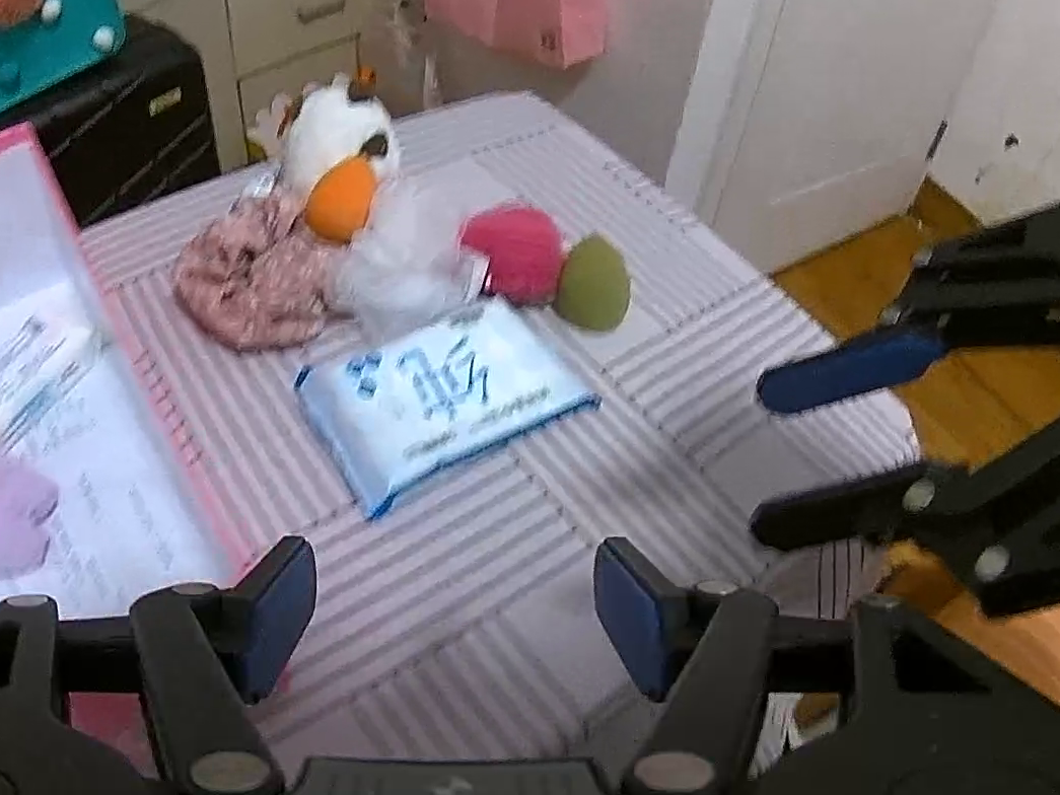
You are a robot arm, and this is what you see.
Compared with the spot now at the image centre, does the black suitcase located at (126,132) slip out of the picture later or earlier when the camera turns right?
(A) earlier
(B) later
A
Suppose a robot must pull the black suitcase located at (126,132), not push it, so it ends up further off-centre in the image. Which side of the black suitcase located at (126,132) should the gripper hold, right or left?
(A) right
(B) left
B
